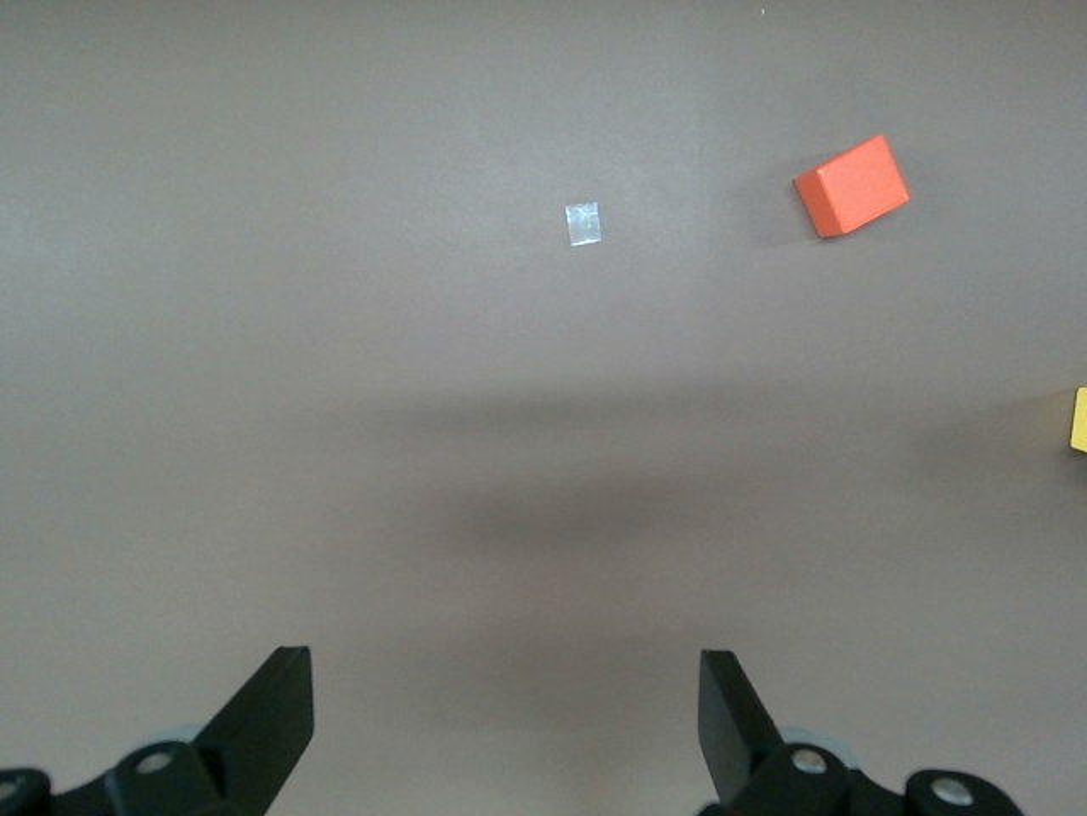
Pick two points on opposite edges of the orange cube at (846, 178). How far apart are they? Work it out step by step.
True size ≈ 4.9 cm
Edges: (835, 156), (868, 219)
Size in the image = sqrt((868 - 835)^2 + (219 - 156)^2) = 71 px
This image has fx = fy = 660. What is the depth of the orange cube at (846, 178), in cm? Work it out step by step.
Depth = focal length * true size / size in the image = 660 * 4.9 / 71 = 45.5 cm
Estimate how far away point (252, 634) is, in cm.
59.0
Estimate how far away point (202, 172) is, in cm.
50.9
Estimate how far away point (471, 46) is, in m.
0.48
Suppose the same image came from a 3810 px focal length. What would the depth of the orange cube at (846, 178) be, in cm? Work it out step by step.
Depth = focal length * true size / size in the image = 3810 * 4.9 / 71 = 262.9 cm
